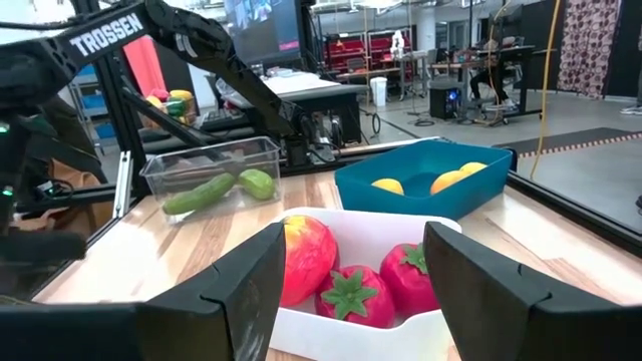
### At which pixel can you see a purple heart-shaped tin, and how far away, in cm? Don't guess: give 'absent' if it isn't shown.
absent

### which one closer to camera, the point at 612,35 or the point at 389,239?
The point at 389,239 is nearer.

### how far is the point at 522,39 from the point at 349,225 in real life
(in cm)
476.4 cm

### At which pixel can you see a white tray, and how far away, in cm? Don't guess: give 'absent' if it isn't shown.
353,241, 36.3 cm

